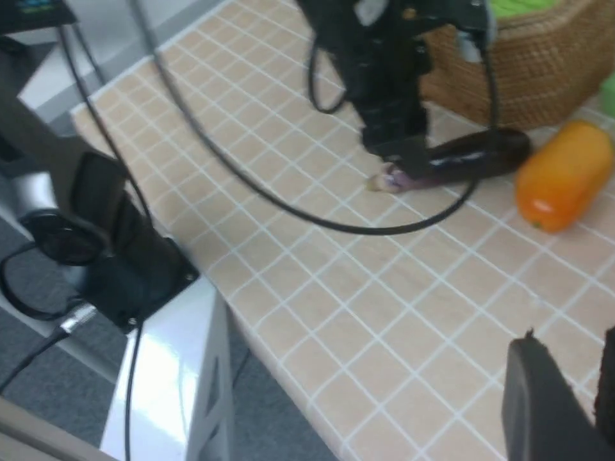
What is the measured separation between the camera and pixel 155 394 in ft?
1.845

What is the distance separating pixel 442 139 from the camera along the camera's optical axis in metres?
0.617

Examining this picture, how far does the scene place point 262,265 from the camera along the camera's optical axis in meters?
0.600

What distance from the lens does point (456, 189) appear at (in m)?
0.572

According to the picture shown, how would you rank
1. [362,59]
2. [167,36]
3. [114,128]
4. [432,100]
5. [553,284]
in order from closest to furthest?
1. [362,59]
2. [553,284]
3. [432,100]
4. [114,128]
5. [167,36]

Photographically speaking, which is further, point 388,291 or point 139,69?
point 139,69

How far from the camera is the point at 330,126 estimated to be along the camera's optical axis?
695 millimetres

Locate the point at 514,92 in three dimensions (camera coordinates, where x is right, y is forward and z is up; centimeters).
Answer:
(19.7, 54.6, 13.2)

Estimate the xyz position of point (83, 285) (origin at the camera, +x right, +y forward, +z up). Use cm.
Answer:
(-21.3, 57.0, -5.2)

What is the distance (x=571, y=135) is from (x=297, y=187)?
0.947 feet

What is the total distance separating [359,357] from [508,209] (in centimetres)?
19.6

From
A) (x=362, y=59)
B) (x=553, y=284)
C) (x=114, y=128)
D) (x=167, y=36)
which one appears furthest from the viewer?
(x=167, y=36)

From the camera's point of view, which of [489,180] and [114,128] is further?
[114,128]

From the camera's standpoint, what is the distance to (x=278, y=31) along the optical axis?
862 mm

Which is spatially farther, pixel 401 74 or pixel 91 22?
pixel 91 22

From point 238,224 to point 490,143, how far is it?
28.1cm

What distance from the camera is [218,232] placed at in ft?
2.137

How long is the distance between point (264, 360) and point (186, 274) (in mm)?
134

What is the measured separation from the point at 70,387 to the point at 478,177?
1.496 metres

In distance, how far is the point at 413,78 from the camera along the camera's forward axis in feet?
1.421

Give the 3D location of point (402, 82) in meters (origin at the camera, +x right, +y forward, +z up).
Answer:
(0.070, 0.424, 0.109)

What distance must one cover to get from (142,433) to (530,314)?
36.1 cm

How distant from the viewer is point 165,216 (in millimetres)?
700
